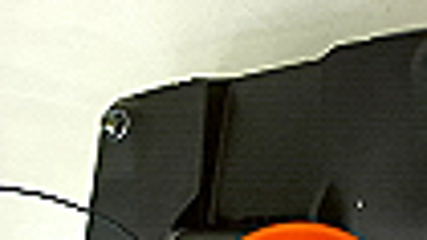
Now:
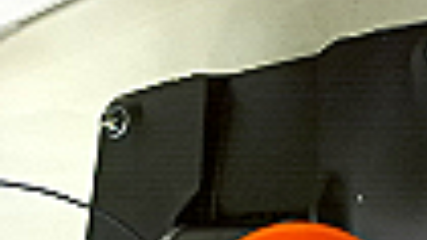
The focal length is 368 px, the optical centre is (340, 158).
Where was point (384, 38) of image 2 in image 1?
[384, 44]
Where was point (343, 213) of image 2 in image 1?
[343, 220]
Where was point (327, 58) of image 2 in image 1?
[330, 63]
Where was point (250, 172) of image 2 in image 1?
[250, 177]
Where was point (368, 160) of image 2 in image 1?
[367, 166]
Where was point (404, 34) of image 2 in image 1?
[405, 41]
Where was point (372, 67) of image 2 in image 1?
[373, 73]
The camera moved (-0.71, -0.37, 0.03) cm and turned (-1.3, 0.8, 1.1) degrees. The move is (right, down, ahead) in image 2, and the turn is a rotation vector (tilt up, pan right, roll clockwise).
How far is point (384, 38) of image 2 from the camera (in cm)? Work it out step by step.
Match in image 1: (384, 44)
Lens distortion: small
With the camera's turn undone = (384, 44) rotated by (1.3, -0.8, -1.1) degrees = (377, 34)
Disparity in x = 377 − 384 = -7 px, too small to triangulate
Estimated depth ≈ 46.6 cm
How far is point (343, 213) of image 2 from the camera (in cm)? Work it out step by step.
Match in image 1: (343, 220)
Lens distortion: small
With the camera's turn undone = (343, 220) rotated by (1.3, -0.8, -1.1) degrees = (339, 211)
Disparity in x = 339 − 343 = -4 px, too small to triangulate
Estimated depth ≈ 43.6 cm
